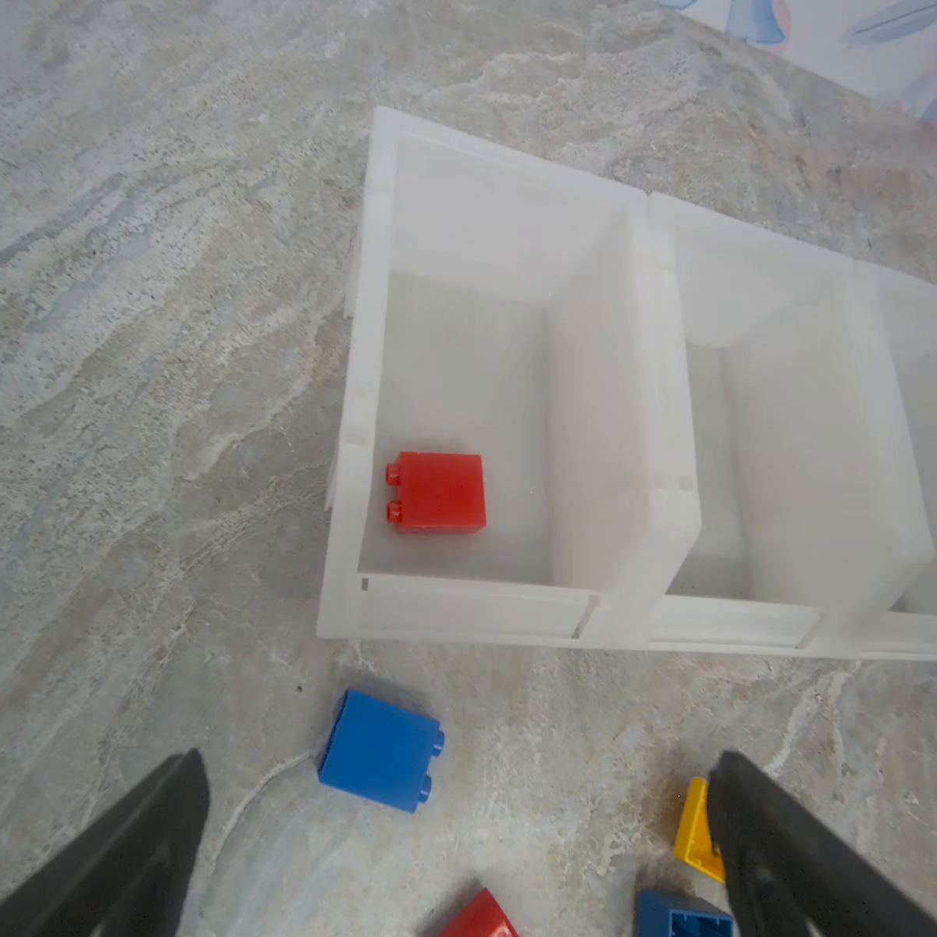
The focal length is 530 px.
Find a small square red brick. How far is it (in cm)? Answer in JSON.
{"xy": [435, 491], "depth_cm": 22.7}
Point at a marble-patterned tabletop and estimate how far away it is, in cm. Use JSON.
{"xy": [2, 366], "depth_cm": 20.6}
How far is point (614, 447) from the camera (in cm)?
21.4
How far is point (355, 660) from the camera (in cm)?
21.7
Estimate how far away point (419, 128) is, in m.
0.199
